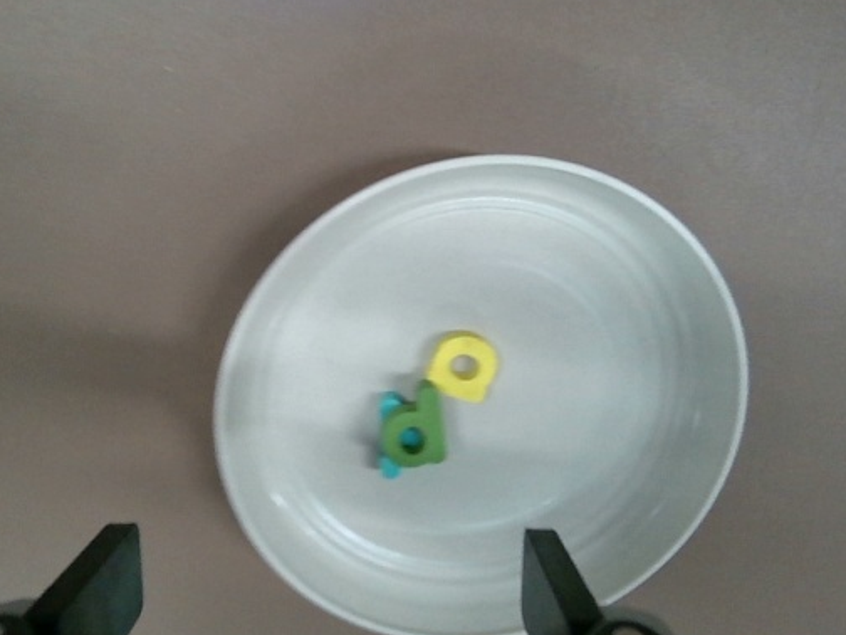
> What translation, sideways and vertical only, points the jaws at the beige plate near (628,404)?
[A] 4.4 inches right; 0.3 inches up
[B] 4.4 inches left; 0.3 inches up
[A] 4.4 inches right; 0.3 inches up
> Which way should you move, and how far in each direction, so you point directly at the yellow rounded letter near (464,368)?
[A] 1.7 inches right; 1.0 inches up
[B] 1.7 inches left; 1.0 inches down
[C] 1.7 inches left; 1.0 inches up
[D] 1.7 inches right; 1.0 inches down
[A] 1.7 inches right; 1.0 inches up
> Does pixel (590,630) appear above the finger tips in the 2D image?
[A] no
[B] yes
[A] no
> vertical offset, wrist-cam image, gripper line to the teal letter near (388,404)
0.5 inches up.
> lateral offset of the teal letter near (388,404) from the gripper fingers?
0.6 inches right.
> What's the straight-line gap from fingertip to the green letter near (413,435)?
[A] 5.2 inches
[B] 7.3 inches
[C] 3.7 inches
[C] 3.7 inches
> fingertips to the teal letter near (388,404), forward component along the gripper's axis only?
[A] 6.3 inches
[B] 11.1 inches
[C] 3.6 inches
[C] 3.6 inches
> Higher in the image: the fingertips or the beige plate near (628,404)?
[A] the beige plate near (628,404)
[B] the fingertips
[A] the beige plate near (628,404)
